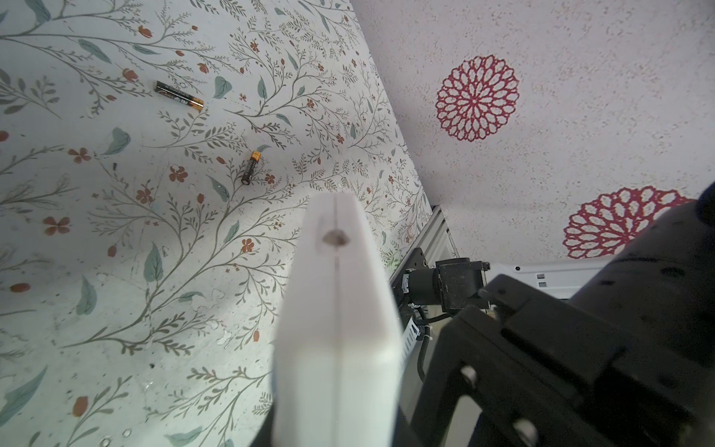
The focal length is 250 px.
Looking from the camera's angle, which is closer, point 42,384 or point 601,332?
point 601,332

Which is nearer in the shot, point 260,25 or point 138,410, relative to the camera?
point 138,410

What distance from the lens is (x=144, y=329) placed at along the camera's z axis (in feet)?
0.671

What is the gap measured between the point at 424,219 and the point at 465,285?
0.858 feet

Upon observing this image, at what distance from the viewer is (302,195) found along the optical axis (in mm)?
356

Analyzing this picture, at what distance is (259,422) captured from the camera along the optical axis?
0.826 ft

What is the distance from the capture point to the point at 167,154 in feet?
0.800

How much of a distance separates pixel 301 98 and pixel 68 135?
0.926ft

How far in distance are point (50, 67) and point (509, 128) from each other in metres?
0.727

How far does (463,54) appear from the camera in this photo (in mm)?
562

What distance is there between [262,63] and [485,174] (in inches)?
22.09

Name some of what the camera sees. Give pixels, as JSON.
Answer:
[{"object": "remote", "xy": [336, 309]}]

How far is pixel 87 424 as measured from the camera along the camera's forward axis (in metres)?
0.172

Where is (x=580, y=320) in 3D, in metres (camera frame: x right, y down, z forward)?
(0.083, 0.031, 0.084)

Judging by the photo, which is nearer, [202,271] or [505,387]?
[505,387]

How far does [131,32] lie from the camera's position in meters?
0.244

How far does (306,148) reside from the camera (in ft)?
1.258

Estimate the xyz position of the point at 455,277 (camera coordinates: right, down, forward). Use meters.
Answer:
(0.193, 0.085, 0.403)
